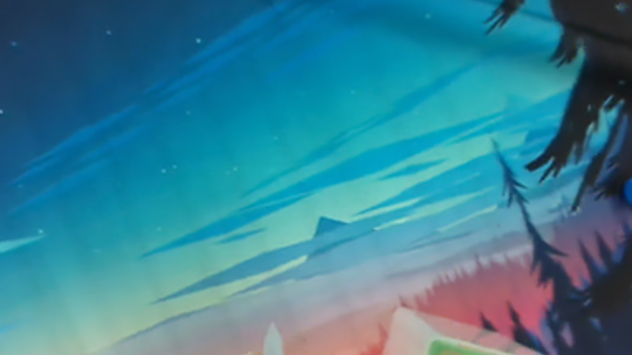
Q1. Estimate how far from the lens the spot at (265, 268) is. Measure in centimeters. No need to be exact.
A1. The estimated depth of the spot at (265, 268) from the camera is 53cm.

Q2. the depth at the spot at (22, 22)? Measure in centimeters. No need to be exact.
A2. From where the picture was taken, the spot at (22, 22) is about 52cm away.

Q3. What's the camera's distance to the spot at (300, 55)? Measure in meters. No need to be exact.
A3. In this image, the depth of the spot at (300, 55) is roughly 0.54m.

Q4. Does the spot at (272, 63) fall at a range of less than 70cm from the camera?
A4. yes

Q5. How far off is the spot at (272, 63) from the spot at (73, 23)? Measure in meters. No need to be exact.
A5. In the real scene, the spot at (73, 23) and the spot at (272, 63) are separated by 0.14m, point to point.

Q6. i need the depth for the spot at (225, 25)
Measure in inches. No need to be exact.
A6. From the lens, the spot at (225, 25) is about 21in away.

